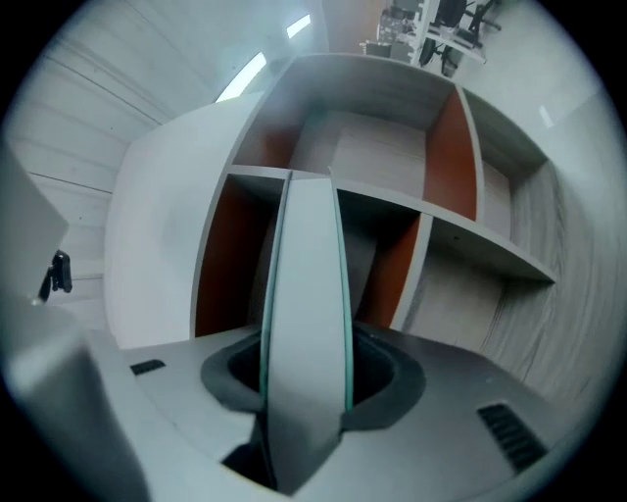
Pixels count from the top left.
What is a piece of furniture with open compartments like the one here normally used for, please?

Storing or displaying items

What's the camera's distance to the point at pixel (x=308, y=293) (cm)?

9.4

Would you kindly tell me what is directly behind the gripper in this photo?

A shelving unit with open compartments is behind the gripper.

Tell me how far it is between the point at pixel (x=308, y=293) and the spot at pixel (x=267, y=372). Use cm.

5.4

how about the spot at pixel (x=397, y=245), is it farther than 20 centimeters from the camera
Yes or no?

No.

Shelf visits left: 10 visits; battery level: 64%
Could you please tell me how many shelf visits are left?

There are 10 visits left.

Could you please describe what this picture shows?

A fisheye view from a gripper shows its jaws in front of a pale wood-look shelving unit with reddish-brown panels, in a room with bright ceiling lights.

